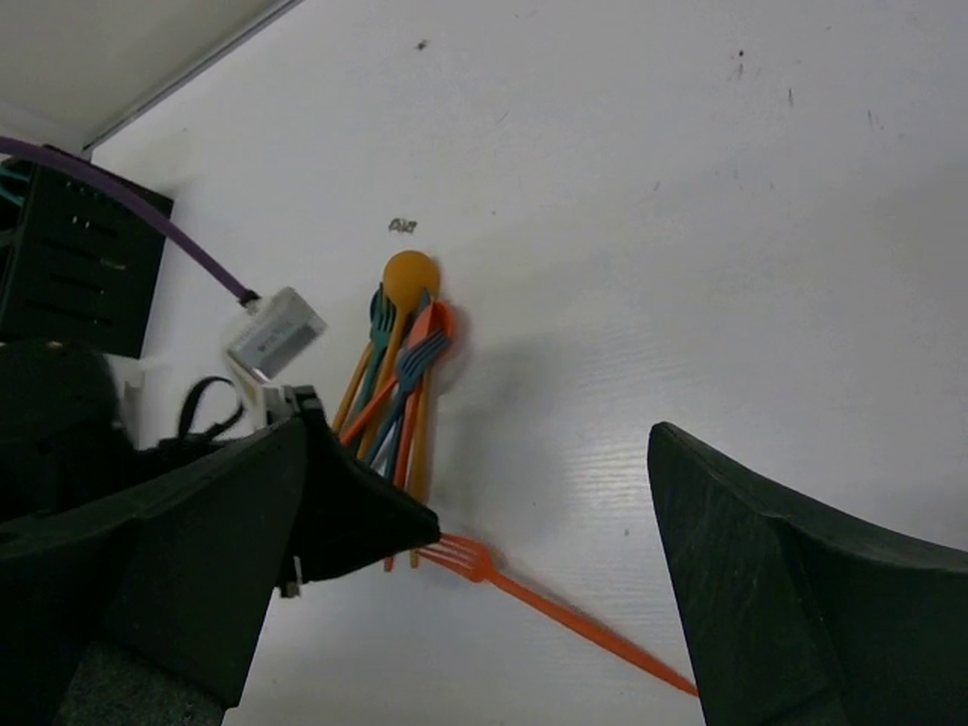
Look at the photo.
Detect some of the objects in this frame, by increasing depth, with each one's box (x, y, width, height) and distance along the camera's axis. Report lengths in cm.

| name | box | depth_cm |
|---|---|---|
| yellow plastic spoon | [358, 250, 82, 202] | 42.9 |
| black plastic basket | [0, 160, 174, 197] | 58.8 |

